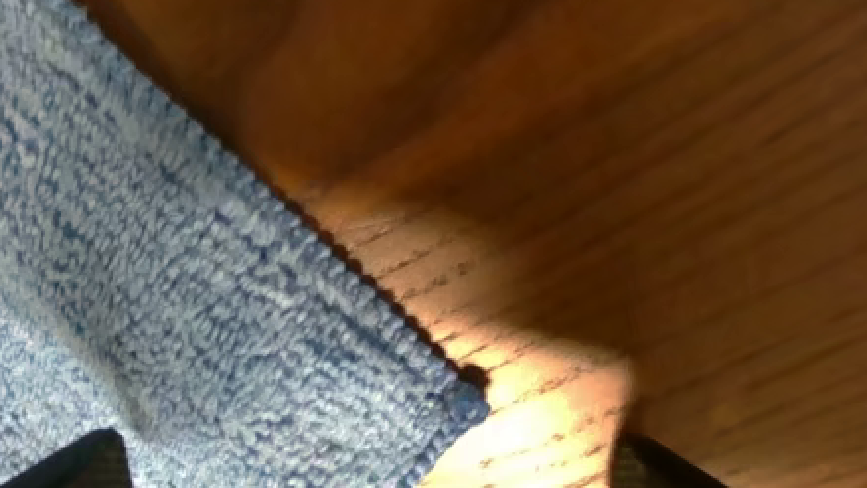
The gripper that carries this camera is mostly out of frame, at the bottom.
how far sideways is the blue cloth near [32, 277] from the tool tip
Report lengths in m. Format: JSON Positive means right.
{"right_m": -0.05}

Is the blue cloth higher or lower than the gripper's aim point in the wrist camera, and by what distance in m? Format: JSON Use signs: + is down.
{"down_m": -0.02}

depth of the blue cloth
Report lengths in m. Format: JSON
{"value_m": 0.10}

